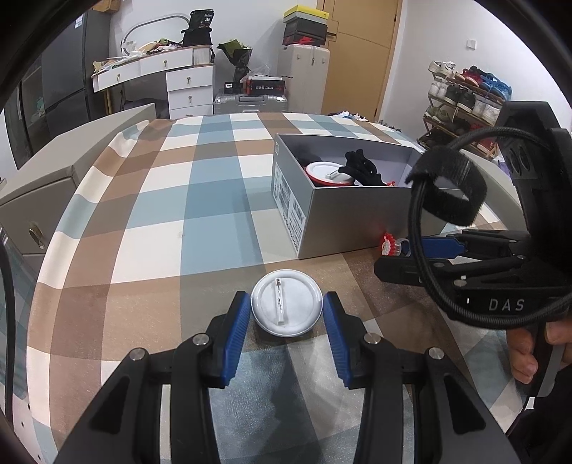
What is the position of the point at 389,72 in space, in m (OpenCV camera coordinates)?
(1.102, -1.839, 1.618)

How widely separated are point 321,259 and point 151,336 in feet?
0.446

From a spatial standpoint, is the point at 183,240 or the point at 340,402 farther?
the point at 183,240

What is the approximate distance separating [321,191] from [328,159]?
0.111m

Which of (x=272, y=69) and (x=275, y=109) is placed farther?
(x=272, y=69)

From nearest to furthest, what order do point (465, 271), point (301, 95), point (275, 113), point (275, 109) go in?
point (465, 271) < point (275, 113) < point (275, 109) < point (301, 95)

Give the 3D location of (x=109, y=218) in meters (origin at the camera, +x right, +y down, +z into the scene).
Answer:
(-0.188, -0.028, 0.178)

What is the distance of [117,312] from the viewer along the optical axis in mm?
117

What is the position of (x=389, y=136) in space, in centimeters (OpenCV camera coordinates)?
(26.0, -27.2, 46.4)

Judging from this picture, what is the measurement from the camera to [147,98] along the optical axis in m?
1.284

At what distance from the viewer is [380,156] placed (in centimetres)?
23.0

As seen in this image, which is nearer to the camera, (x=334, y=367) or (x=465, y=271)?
(x=465, y=271)

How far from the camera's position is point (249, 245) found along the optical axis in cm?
17.3

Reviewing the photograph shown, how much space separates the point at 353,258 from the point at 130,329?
0.578 ft

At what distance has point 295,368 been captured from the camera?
11.2cm

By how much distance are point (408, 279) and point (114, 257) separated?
0.738ft

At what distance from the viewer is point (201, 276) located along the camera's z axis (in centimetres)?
14.8

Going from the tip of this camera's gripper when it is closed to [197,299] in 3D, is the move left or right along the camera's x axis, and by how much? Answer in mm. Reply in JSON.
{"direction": "left", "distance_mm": 59}

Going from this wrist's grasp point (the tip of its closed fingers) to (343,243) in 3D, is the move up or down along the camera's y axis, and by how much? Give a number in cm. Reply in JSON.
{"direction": "up", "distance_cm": 3.5}

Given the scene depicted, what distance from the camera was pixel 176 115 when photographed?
1266 mm

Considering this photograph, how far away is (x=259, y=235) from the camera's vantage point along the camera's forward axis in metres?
0.181

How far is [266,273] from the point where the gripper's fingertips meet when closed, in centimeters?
3.3

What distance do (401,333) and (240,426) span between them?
0.394 ft

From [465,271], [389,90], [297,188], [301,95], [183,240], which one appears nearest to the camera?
[465,271]

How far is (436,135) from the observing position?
1.278m

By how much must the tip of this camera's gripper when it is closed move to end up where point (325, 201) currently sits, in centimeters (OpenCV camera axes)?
(2.4, -6.1, 0.0)

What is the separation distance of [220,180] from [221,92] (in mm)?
1404
